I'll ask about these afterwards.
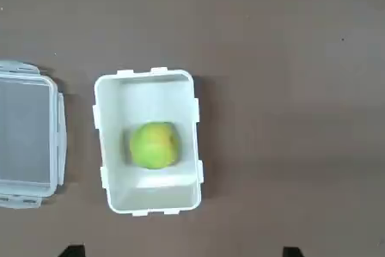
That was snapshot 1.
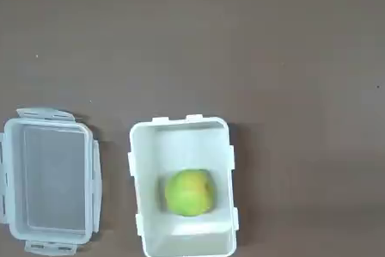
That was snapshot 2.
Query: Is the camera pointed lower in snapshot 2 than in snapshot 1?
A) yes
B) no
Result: B) no
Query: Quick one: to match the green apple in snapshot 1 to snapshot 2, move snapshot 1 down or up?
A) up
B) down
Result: B) down
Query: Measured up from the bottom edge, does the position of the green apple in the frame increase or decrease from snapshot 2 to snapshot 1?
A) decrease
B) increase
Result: B) increase
